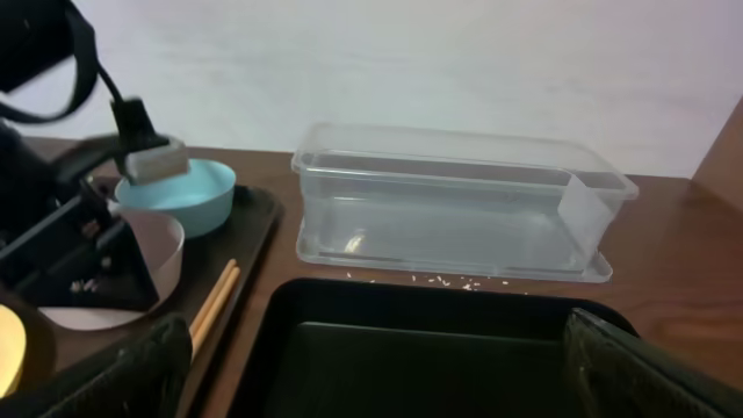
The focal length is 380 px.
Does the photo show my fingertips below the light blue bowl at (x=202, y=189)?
yes
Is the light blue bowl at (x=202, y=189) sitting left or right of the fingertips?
left
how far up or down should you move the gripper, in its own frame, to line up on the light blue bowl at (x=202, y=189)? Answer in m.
down: 0.097
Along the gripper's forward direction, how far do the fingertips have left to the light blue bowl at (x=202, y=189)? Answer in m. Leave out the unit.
0.347
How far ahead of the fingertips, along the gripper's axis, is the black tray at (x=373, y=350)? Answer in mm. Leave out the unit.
149
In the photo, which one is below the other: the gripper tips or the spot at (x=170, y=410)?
the spot at (x=170, y=410)
